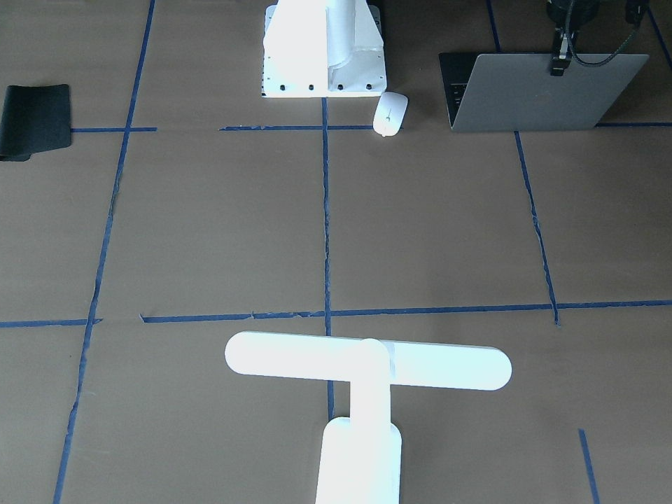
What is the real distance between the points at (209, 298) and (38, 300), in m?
0.285
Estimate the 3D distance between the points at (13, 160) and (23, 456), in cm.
54.8
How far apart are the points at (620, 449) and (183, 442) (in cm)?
68.3
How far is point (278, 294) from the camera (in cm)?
84.5
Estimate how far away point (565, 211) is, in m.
0.943
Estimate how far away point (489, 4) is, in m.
1.173
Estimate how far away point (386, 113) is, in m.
0.992
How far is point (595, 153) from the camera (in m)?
1.009
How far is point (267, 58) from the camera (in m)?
1.056
